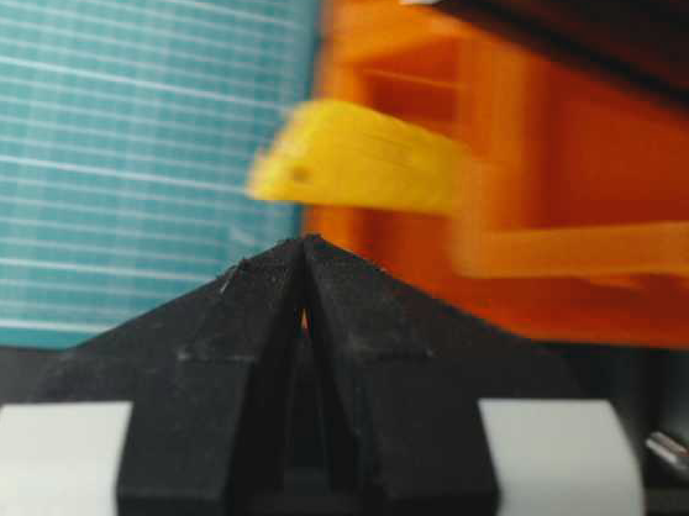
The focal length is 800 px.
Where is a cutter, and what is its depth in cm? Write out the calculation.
Position in the image: (357, 158)
Edge pixels: (351, 206), (358, 103)
Span in pixels = √((358 - 351)² + (206 - 103)²) = 103 px
True span ≈ 3.3 cm
Distance from the camera = focal length · true span / span in pixels = 800 · 3.3 / 103 = 25.6 cm
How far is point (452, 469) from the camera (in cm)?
7.6
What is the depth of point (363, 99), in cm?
27.9
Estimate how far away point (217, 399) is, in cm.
8.0
